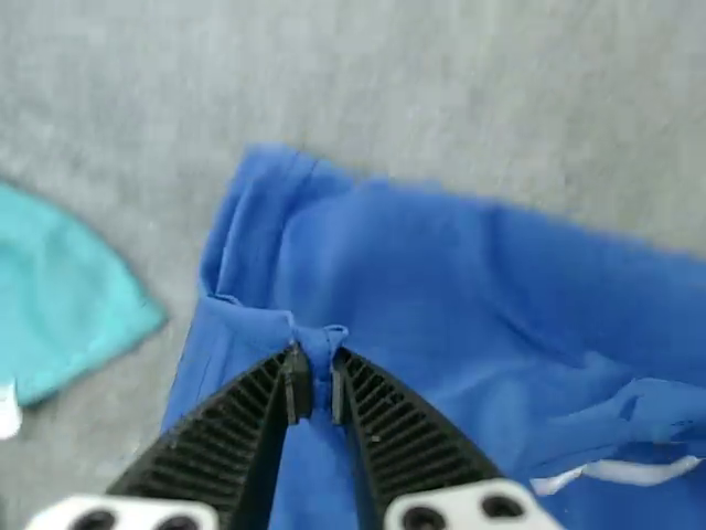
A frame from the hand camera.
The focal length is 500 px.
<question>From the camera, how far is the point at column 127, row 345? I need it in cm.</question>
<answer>19.4 cm</answer>
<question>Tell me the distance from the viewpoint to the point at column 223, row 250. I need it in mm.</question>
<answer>183 mm</answer>
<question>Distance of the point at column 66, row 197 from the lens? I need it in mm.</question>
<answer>195 mm</answer>
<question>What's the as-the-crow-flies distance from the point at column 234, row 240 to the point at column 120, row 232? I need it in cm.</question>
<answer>5.1 cm</answer>
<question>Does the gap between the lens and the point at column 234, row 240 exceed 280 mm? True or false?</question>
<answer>false</answer>
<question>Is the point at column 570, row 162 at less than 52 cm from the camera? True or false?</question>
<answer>true</answer>
